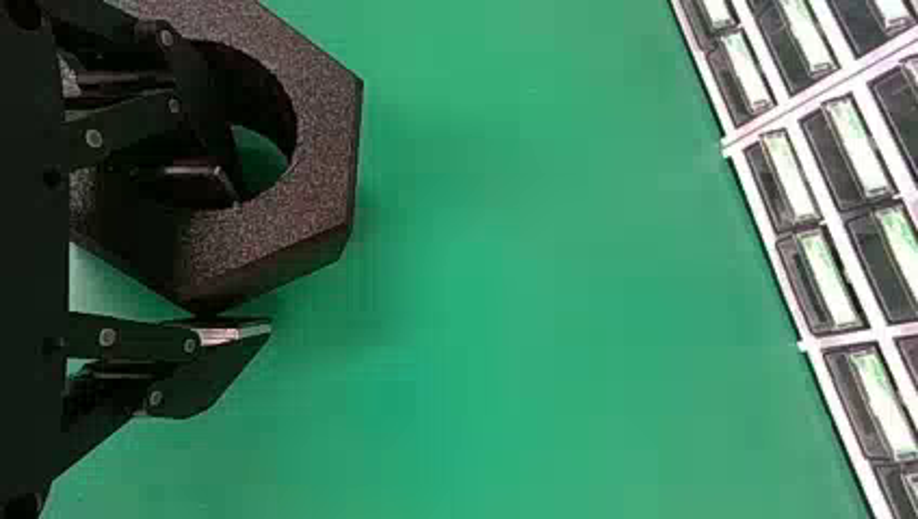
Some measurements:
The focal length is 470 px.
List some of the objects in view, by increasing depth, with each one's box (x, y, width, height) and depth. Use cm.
white grid tray: [671, 0, 247, 519]; 31.0 cm
clear plastic case: [801, 97, 95, 113]; 31.7 cm
clear plastic case: [756, 0, 82, 93]; 34.2 cm
clear plastic case: [745, 130, 76, 104]; 35.7 cm
clear plastic case: [708, 30, 65, 95]; 37.2 cm

